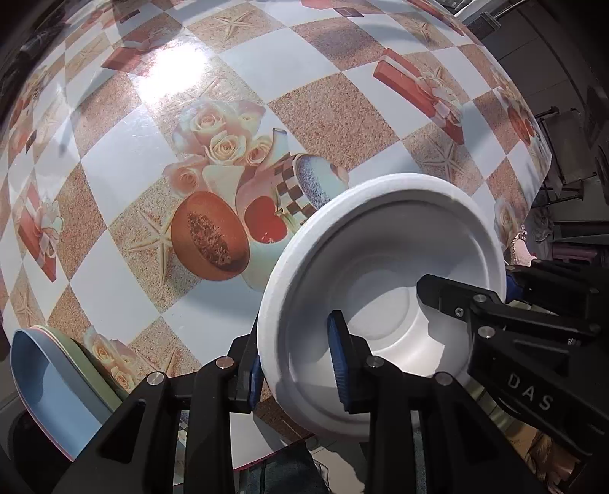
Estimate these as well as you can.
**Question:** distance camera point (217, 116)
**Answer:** 0.117 m.

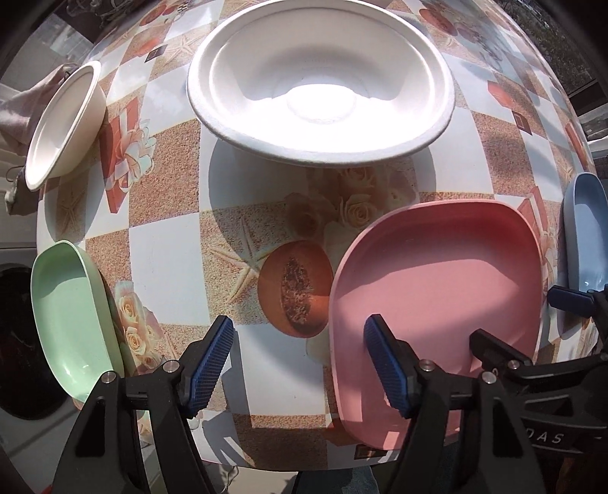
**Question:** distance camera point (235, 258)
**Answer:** 0.114 m.

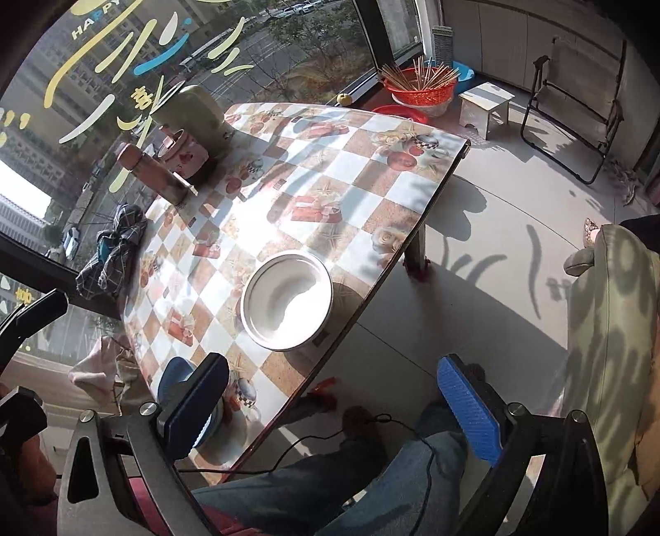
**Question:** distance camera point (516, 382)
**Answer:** 0.623 m.

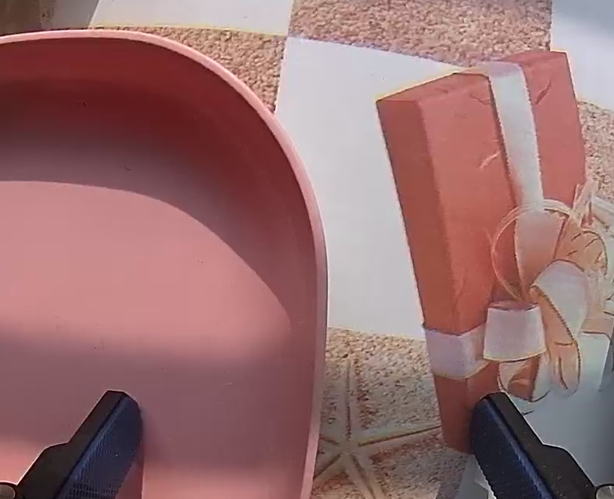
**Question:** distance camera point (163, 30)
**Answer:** 0.122 m.

